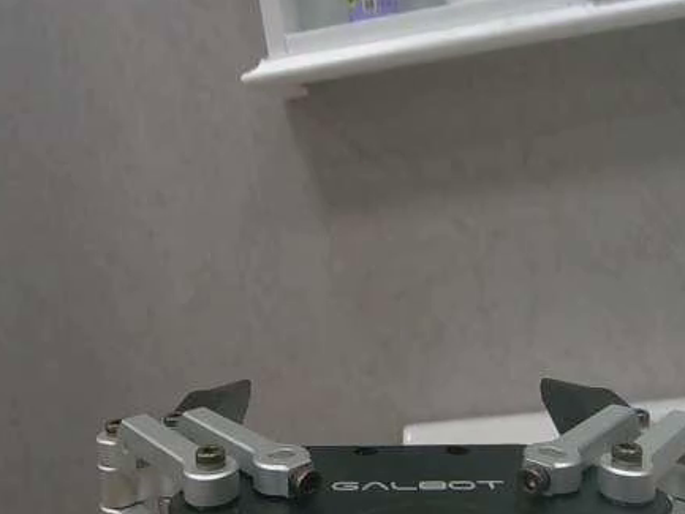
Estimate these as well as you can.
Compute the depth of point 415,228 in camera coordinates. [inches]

8.8 inches.

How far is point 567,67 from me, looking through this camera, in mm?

208 millimeters.

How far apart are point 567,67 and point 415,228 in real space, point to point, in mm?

76 millimeters.

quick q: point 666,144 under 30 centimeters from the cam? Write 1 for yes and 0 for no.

1

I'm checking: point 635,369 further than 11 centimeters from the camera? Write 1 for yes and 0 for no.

1

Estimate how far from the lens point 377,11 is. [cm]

18.9 centimeters.

